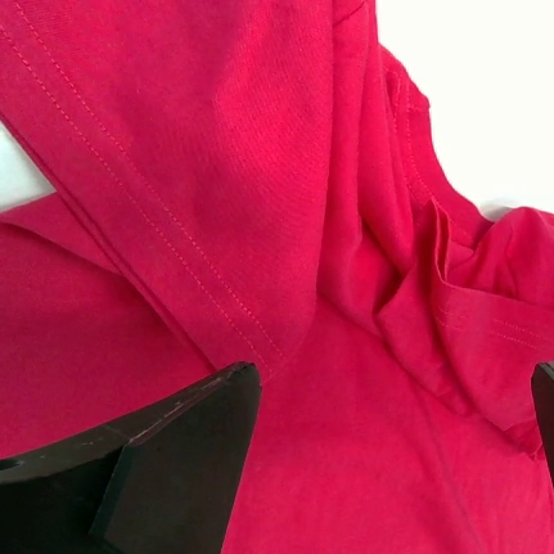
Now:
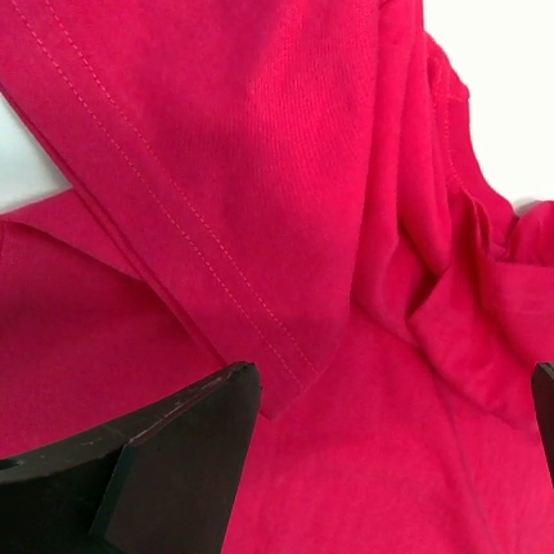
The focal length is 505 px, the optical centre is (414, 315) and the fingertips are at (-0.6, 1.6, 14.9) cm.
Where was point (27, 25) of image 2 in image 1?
[13, 47]
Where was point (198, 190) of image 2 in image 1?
[171, 192]
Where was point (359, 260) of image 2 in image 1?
[323, 255]
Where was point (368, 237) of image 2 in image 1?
[331, 233]
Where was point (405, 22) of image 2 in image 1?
[359, 38]
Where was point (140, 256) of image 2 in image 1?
[119, 252]
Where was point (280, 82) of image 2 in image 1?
[244, 93]
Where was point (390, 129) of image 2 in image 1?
[348, 135]
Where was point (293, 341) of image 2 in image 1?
[262, 328]
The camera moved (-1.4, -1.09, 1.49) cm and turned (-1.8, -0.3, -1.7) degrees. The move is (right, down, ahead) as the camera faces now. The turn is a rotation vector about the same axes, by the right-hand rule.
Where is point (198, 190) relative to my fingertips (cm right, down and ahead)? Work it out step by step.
In image 1: (171, 192)
Lens distortion: small
Corrected for the turn = (171, 192) rotated by (1.8, 0.3, 1.7) degrees = (176, 168)
Disparity in x = 176 - 198 = -22 px
Pixels from centre = 176 - 414 = -238 px
Depth = (focal length * move right - pixels from centre * move ahead) / disparity = (505 * (-1.4) - (-238) * 1.49) / (-22) = (-707 - (-354.62)) / (-22) = -352.38 / (-22) = 16.0 cm
Right of the camera = (x - centre x) * depth / focal length = (198 - 414) * 16.0 / 505 = -6.8 cm
Down from the camera = (y - centre y) * depth / focal length = (190 - 315) * 16.0 / 505 = -4.0 cm
Offset = (right, down, depth) - fingertips = (-6.8, -4.0, 16.0) - (-0.6, 1.6, 14.9) = (-6.2, -5.6, 1.1) cm
Would closing now pinch that exact spot? no
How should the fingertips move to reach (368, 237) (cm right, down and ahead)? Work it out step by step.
In image 1: (331, 233)
Lens distortion: small
Corrected for the turn = (331, 233) rotated by (1.8, 0.3, 1.7) degrees = (336, 214)
Disparity in x = 336 - 368 = -32 px
Pixels from centre = 336 - 414 = -78 px
Depth = (focal length * move right - pixels from centre * move ahead) / disparity = (505 * (-1.4) - (-78) * 1.49) / (-32) = (-707 - (-116.22)) / (-32) = -590.78 / (-32) = 18.5 cm
Right of the camera = (x - centre x) * depth / focal length = (368 - 414) * 18.5 / 505 = -1.7 cm
Down from the camera = (y - centre y) * depth / focal length = (237 - 315) * 18.5 / 505 = -2.9 cm
Offset = (right, down, depth) - fingertips = (-1.7, -2.9, 18.5) - (-0.6, 1.6, 14.9) = (-1.1, -4.5, 3.6) cm
Would closing now pinch that exact spot? no
